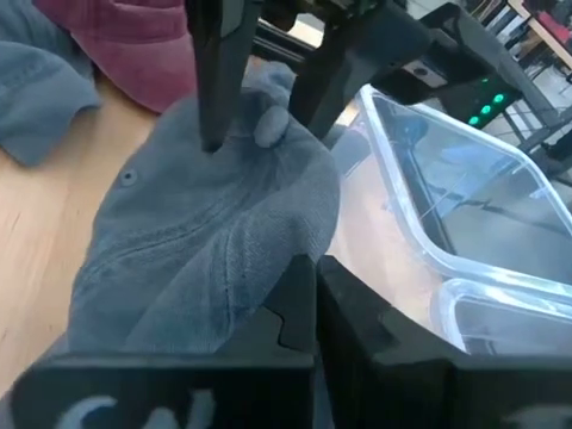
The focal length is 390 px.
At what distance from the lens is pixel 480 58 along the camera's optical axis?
176mm

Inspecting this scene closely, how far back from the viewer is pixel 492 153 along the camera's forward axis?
1.437 feet

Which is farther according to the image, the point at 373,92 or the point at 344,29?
the point at 373,92

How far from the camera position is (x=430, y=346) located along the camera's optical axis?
61 mm

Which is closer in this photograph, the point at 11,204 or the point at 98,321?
the point at 98,321

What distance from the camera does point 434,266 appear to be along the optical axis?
0.822ft

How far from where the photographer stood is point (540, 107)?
2911 mm

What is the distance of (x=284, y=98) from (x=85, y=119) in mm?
270

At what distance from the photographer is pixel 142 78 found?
1.316 feet

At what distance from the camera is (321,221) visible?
11.6 centimetres

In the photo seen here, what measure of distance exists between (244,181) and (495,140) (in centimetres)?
38.2

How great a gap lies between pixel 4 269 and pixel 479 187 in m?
0.484

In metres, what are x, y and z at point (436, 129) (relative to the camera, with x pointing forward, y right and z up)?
(0.404, 0.155, 0.088)

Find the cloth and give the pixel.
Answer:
[211,238]

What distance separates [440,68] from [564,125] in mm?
3361

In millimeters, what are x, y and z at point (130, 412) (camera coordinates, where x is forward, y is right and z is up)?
(34, -14, -18)

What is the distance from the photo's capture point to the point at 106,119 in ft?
1.204

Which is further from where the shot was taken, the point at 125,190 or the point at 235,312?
the point at 125,190
